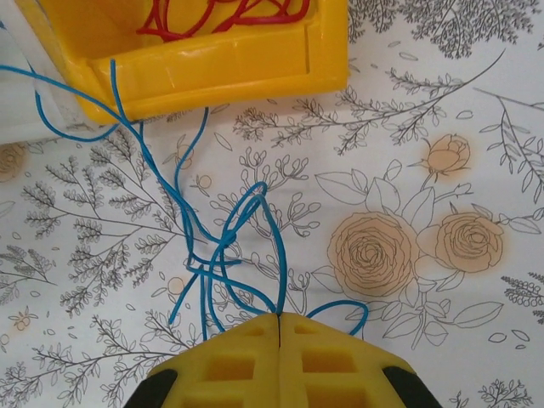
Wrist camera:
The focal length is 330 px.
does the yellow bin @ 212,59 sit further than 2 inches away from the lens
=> yes
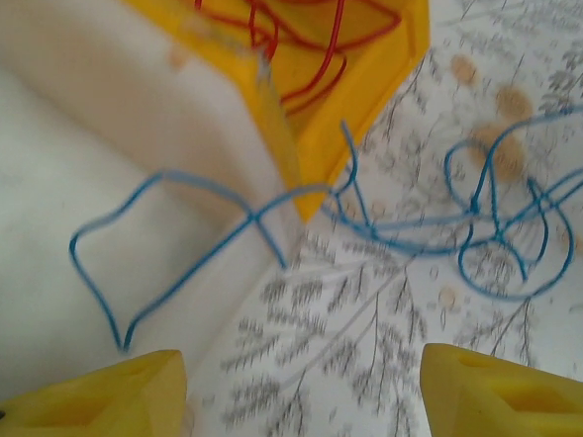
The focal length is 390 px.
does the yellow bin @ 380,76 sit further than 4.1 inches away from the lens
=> yes
